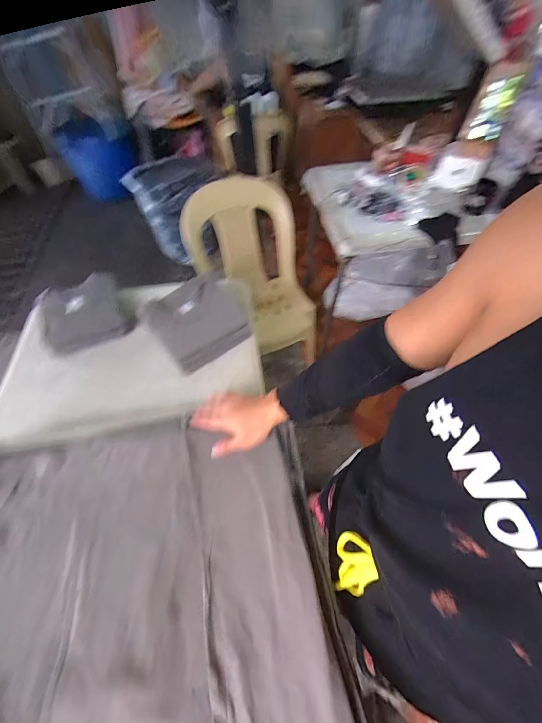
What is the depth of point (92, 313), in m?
0.699
